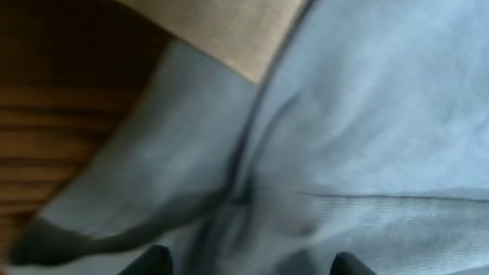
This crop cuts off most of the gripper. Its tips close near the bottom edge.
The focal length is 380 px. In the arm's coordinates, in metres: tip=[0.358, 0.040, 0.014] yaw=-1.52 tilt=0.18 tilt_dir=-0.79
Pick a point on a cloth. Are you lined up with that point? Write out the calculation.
Cloth: at (416, 151)
Where the gripper would land: (241, 217)
Gap right in the image ≈ 0.056 m
Gap up in the image ≈ 0.020 m
Image right, in the arm's axes = (cos(yaw), sin(yaw)) = (cos(-1.52), sin(-1.52)) = (0.051, -0.999)
Image up, in the arm's axes = (-sin(yaw), cos(yaw)) = (0.999, 0.051)
Move = gap right × image right + gap up × image up = 0.056 × (0.051, -0.999) + 0.020 × (0.999, 0.051) = (0.023, -0.055) m
Goal = tip + move = (0.358, 0.040) + (0.023, -0.055) = (0.381, -0.015) m
Length of the move = √(0.023² + (-0.055)²) = 0.060 m
Lined up (within 0.02 m)? 0.060 ≥ 0.02, so no
